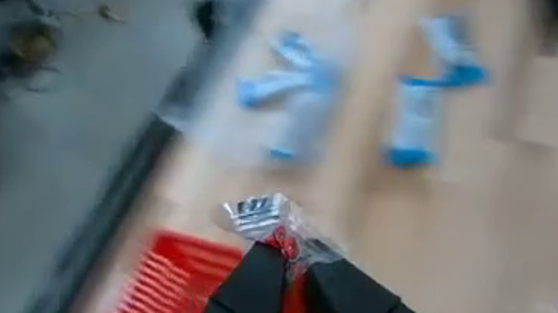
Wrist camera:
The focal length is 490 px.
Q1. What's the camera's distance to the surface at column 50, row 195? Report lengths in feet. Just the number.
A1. 6.5

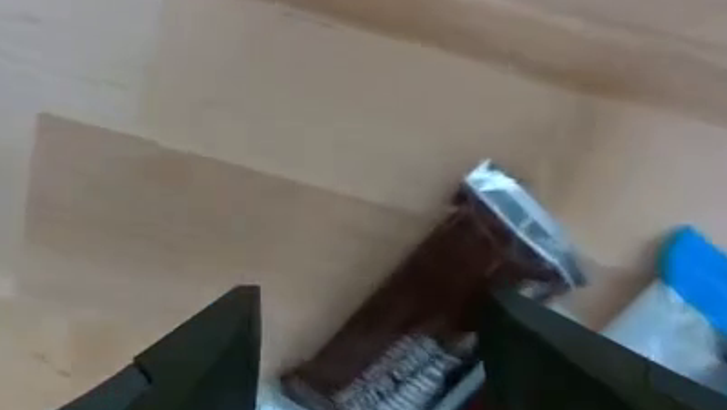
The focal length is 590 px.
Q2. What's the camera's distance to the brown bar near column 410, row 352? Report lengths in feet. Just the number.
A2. 0.4

